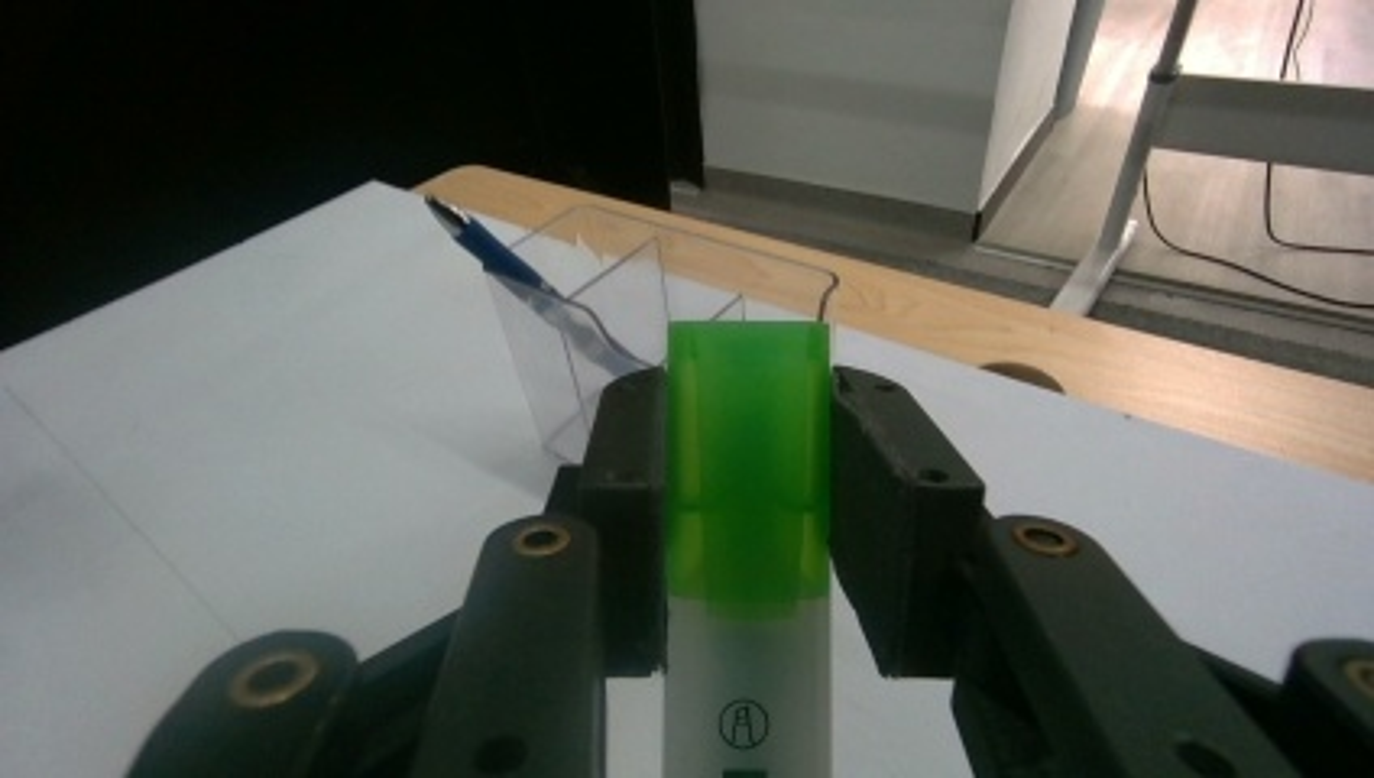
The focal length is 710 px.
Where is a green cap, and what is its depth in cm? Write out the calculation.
Position in the image: (746, 364)
Endpoints: (748, 322), (748, 614)
Size in the image = 614 − 322 = 292 px
Actual size ≈ 3.9 cm
Depth = focal length × actual size / size in the image = 710 × 3.9 / 292 = 9.5 cm
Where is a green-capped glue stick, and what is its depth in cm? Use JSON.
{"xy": [746, 685], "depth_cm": 9.3}
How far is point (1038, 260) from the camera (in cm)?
160.6
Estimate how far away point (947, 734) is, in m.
0.22
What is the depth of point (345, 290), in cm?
47.7
